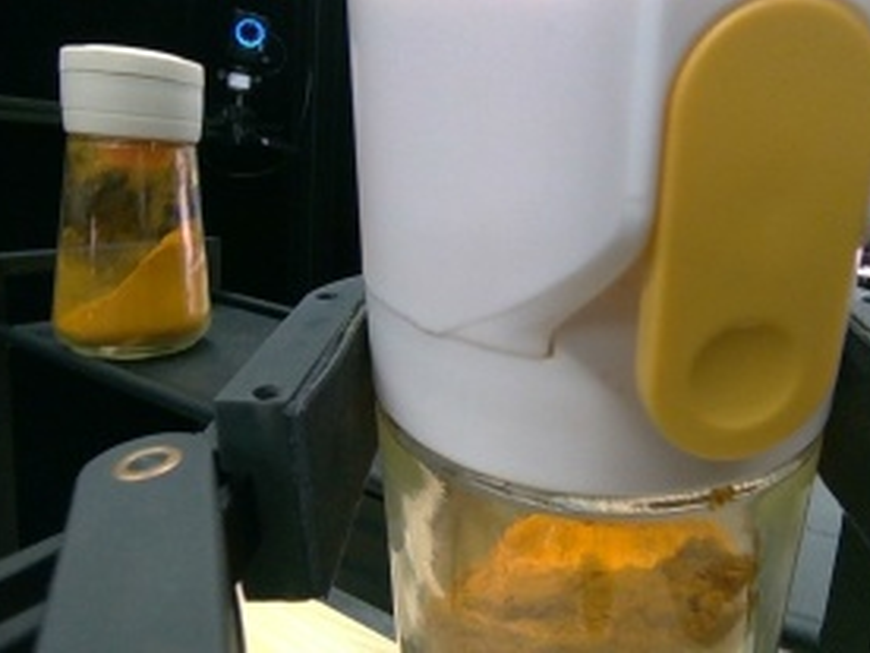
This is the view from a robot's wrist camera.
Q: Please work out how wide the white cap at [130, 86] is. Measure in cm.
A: 3.4 cm
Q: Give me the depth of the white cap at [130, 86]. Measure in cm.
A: 26.5 cm
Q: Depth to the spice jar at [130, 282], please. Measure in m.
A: 0.282 m
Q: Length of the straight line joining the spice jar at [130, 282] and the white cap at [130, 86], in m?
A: 0.079 m
